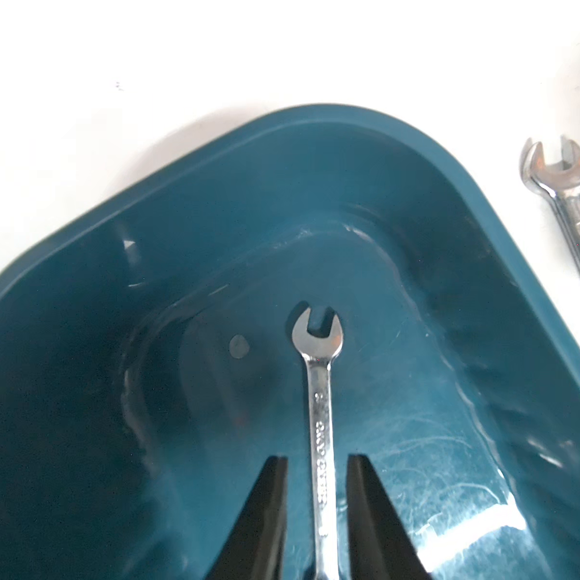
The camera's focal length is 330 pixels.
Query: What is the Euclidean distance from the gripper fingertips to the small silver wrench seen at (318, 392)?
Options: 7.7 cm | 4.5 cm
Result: 4.5 cm
